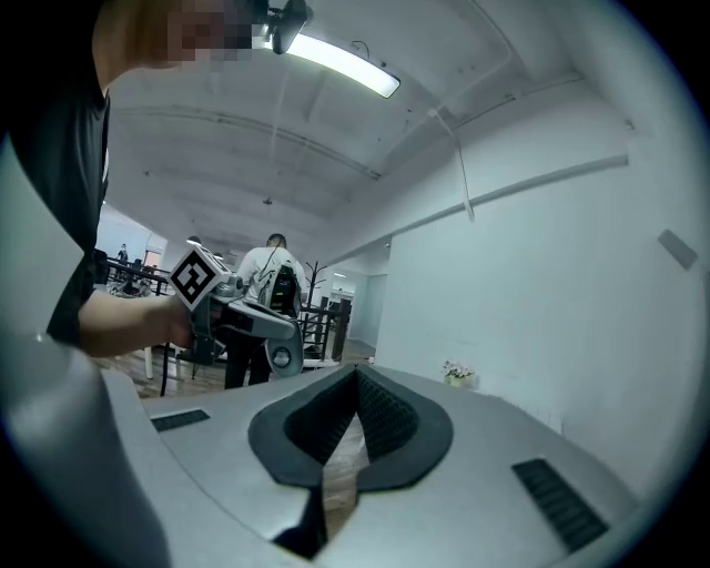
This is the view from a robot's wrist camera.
Does the spot at pixel <343, 315> lie beyond 2.4m of the camera? Answer yes or no.
=> Yes.
How far are the spot at pixel <254, 206> and the spot at pixel <321, 355> from each other? Answer in a sentence.
=> The spot at pixel <254, 206> and the spot at pixel <321, 355> sit about 4.47m from each other.
Between the spot at pixel <444, 255> and the spot at pixel <454, 165>, what's the distance? Answer in a sentence.
=> The distance of the spot at pixel <444, 255> from the spot at pixel <454, 165> is about 0.96m.
How far away from the viewer does the spot at pixel <454, 165> sit? Tell me briefly.
=> The depth at the spot at pixel <454, 165> is 1.36m.
What is the distance between the camera and the spot at pixel <444, 255>? Tell me briefly.
=> The depth at the spot at pixel <444, 255> is 1.39m.
Report the point-to-point distance between the spot at pixel <376, 152> and the spot at pixel <343, 315>. Answer in a sentence.
=> In the real scene, the spot at pixel <376, 152> and the spot at pixel <343, 315> are separated by 2.91m, point to point.
Check whether the spot at pixel <321, 355> lies at a greater depth than the spot at pixel <254, 206>. Answer yes or no.
=> No.
What is the distance between the camera and the spot at pixel <257, 172>? Answer in a sentence.
=> From the lens, the spot at pixel <257, 172> is about 3.07m away.
